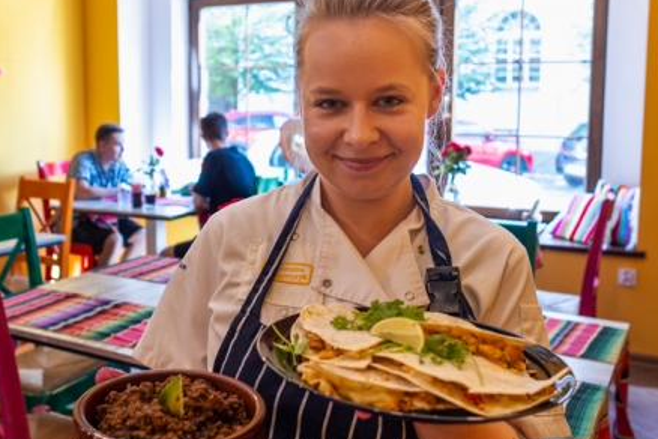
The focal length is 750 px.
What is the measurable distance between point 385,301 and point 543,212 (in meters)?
4.06

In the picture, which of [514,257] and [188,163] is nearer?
[514,257]

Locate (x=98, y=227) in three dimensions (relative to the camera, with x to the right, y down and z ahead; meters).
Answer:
(-1.61, 0.06, 5.23)

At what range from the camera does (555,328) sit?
221 cm

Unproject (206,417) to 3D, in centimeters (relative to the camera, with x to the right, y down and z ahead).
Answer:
(-14, 23, 85)

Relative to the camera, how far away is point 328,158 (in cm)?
101

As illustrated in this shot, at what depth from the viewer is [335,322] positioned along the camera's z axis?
89cm

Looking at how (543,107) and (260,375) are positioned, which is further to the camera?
(543,107)

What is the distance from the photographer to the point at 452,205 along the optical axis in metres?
1.13

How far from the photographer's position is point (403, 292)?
1.07m

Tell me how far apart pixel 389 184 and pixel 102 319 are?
4.62 ft

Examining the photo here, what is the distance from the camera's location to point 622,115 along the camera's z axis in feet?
15.1

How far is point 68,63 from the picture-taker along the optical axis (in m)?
5.78

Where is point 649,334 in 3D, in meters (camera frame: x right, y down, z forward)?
(1.79, 0.64, 4.14)

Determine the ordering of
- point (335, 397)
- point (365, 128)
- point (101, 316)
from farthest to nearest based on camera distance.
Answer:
1. point (101, 316)
2. point (365, 128)
3. point (335, 397)

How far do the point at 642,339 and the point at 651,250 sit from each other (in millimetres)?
507

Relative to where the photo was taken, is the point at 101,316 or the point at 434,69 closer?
the point at 434,69

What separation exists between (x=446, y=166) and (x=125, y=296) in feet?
7.50

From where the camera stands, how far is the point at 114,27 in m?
5.81

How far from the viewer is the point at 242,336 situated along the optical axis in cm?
105

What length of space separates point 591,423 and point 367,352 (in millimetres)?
879

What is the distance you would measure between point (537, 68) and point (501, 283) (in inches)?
163

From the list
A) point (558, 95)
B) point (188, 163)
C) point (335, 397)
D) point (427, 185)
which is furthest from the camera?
point (188, 163)
